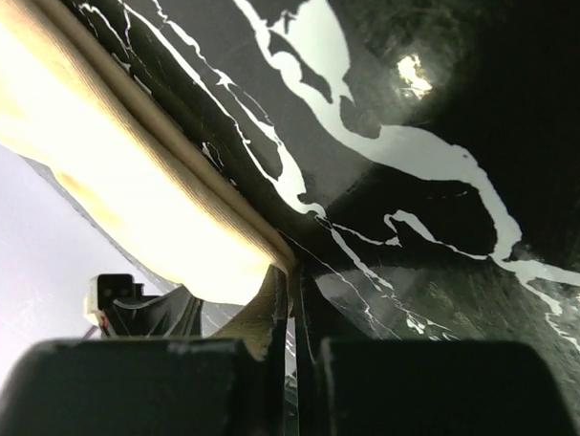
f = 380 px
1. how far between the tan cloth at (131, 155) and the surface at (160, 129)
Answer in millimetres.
17 mm.
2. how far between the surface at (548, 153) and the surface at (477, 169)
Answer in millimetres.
12 mm.
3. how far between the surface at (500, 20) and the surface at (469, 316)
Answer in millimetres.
74 mm.
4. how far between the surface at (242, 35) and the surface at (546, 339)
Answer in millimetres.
96 mm.
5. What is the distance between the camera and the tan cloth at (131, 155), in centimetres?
13.3 cm.
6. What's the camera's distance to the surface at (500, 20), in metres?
0.047 m.
